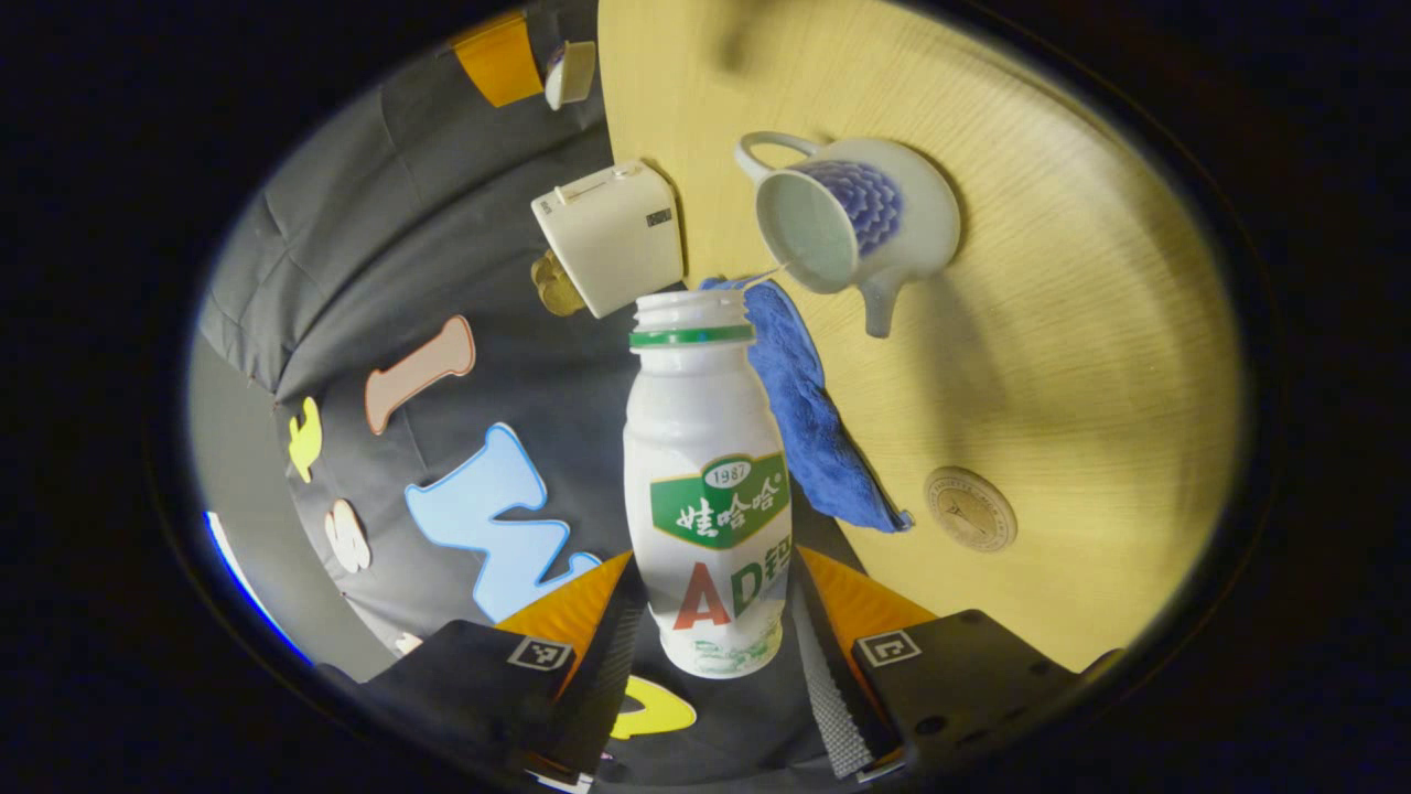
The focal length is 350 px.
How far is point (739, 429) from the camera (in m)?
0.090
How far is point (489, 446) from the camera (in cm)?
45.1
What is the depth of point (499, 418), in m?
0.465
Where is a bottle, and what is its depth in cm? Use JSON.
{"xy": [702, 444], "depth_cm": 8.6}
